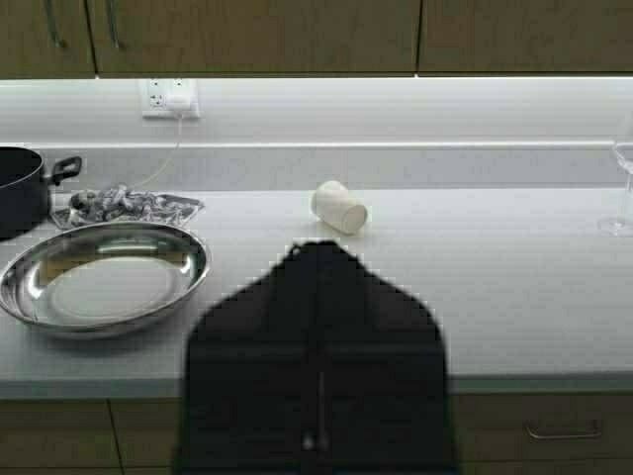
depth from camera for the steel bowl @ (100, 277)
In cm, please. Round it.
About 94 cm.

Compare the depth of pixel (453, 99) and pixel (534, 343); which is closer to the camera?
Pixel (534, 343).

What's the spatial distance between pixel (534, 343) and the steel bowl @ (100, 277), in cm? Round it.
About 62 cm.

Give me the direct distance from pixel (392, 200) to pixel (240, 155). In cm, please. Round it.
About 29 cm.

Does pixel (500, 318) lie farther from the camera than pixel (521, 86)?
No.

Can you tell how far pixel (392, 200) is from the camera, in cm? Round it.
About 118 cm.

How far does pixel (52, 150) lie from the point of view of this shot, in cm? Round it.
About 116 cm.

